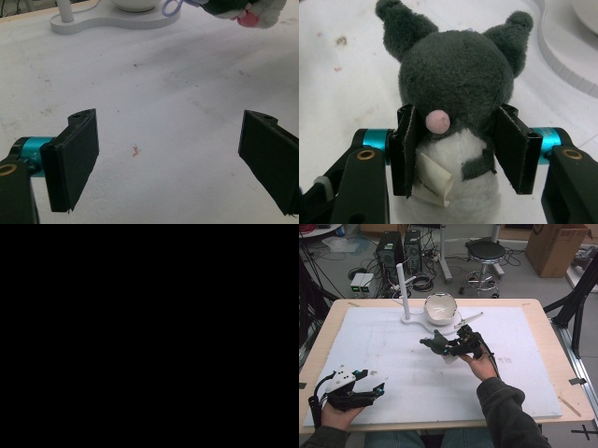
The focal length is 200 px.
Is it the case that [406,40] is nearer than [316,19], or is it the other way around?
[406,40]

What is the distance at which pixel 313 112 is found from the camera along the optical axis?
23.0 cm

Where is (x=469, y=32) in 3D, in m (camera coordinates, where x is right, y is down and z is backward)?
(0.010, -0.038, -0.097)

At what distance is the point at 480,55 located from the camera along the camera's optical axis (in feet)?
0.294

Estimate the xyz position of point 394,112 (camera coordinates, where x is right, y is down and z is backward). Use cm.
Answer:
(-5.7, 0.1, -21.1)

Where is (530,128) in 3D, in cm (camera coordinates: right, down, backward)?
(3.5, 0.7, -8.8)

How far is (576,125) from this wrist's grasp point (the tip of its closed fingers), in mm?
126

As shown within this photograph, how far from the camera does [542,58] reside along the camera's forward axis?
21.6cm

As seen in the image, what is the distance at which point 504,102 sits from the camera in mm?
101

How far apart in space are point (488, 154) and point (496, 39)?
0.056m

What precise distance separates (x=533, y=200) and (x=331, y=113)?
220mm

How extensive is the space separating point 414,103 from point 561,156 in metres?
0.061

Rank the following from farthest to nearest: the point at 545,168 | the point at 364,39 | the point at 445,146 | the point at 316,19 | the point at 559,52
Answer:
the point at 316,19
the point at 364,39
the point at 559,52
the point at 545,168
the point at 445,146

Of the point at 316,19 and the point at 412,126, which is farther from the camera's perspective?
the point at 316,19

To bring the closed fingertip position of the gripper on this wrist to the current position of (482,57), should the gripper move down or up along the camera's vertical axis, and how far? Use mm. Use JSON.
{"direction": "up", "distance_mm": 32}

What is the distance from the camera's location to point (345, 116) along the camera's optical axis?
219 mm

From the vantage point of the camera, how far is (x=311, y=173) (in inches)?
7.56

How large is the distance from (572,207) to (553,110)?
147mm

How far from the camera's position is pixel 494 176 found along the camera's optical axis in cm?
9.5

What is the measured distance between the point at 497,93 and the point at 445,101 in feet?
0.081

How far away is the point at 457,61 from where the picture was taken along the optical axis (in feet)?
0.286

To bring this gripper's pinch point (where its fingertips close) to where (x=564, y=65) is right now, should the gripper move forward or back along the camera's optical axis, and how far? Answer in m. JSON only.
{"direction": "forward", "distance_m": 0.082}

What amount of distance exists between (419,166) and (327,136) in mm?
171

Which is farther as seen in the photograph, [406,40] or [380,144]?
[406,40]

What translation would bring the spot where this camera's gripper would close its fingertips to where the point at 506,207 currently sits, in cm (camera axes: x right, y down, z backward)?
(4.3, 6.4, -4.4)

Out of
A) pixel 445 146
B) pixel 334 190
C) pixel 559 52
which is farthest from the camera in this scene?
pixel 559 52

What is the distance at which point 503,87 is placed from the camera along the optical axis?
9.5 cm
